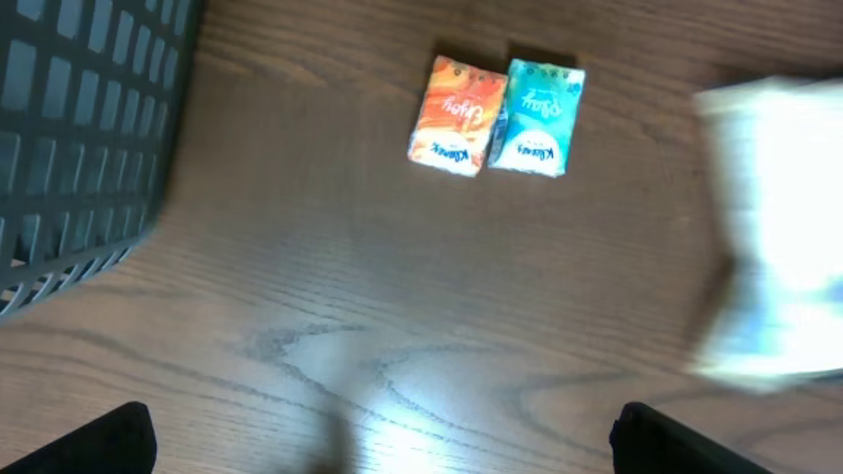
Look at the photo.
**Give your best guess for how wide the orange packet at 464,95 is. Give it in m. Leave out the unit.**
0.050

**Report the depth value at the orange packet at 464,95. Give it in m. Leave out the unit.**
0.330

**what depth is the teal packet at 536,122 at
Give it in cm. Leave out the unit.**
32.5

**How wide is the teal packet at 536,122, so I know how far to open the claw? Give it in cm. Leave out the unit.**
5.0

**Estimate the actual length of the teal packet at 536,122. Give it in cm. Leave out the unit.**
7.3

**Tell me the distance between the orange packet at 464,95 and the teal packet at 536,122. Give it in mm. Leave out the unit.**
52

